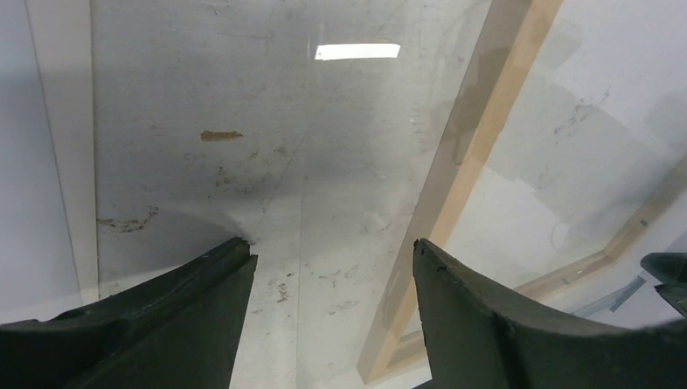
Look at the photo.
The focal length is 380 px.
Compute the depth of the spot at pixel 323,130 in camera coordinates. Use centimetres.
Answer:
13.2 centimetres.
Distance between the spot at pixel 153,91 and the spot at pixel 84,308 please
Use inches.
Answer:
2.1 inches.
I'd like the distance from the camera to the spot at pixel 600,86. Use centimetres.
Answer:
19.8 centimetres.
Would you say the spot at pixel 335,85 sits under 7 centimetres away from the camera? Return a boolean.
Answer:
False
